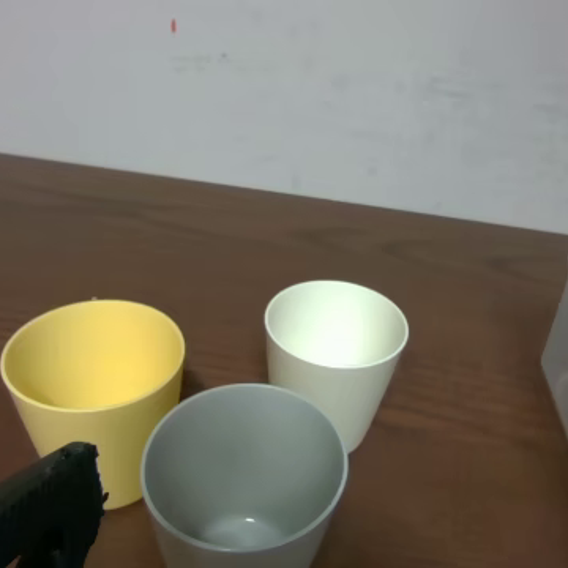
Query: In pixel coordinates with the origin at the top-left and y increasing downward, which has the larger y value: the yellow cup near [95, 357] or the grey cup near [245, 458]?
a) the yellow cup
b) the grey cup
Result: b
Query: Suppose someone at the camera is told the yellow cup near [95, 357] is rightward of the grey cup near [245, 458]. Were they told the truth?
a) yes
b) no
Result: b
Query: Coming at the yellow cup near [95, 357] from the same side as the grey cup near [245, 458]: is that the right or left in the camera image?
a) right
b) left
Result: a
